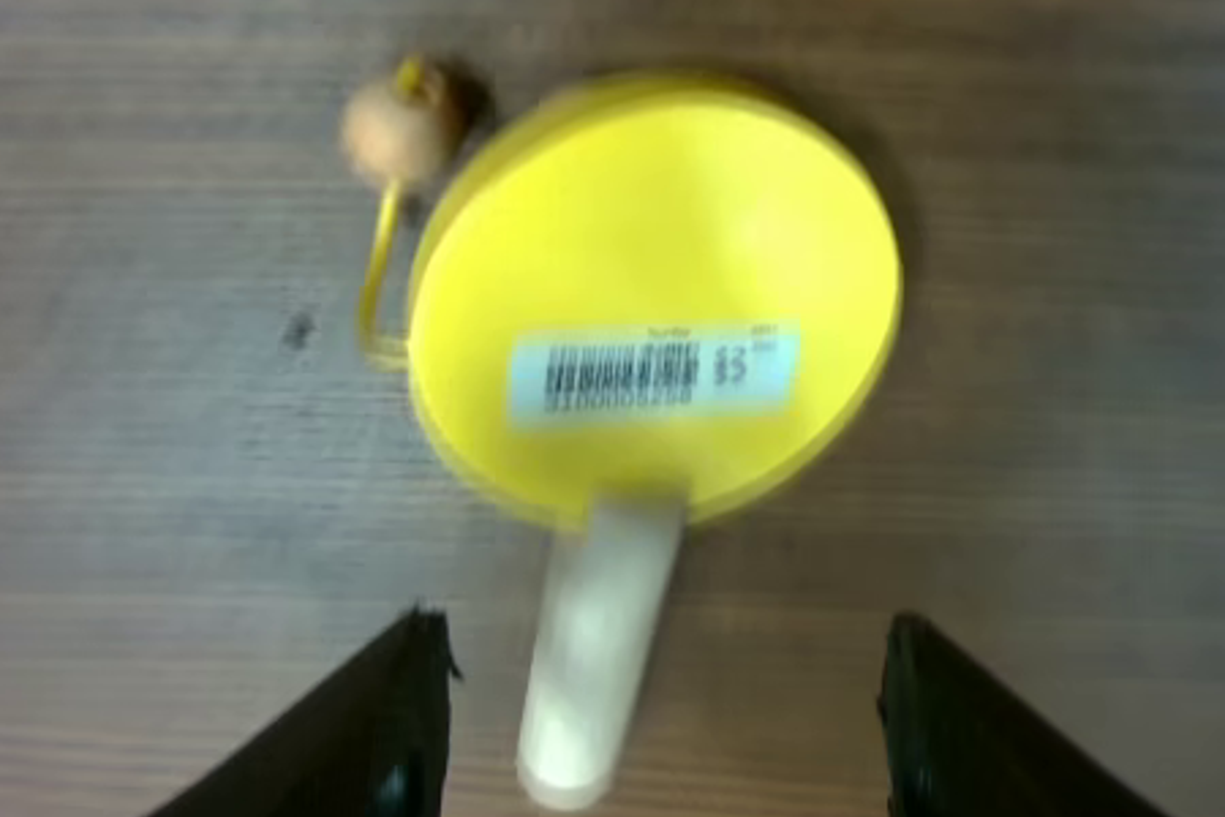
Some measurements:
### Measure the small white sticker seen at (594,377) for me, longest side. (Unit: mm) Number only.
30

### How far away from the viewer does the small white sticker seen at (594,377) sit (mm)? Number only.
91

